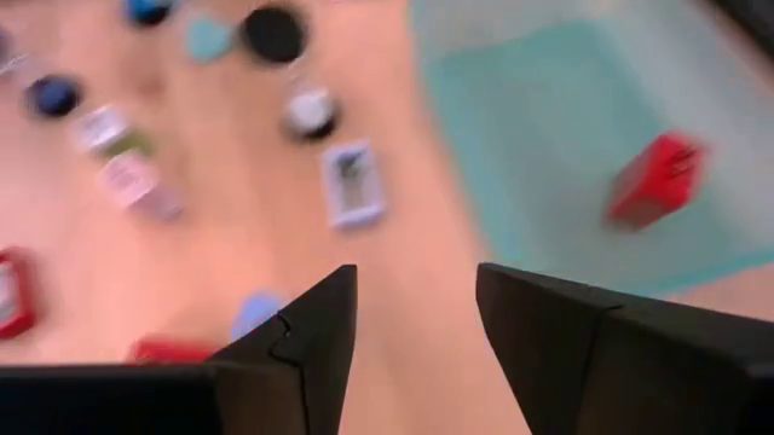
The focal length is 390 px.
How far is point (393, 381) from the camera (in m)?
0.26
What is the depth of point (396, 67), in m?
0.35
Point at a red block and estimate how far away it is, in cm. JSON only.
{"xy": [657, 183], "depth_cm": 24.1}
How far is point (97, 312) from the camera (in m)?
0.29
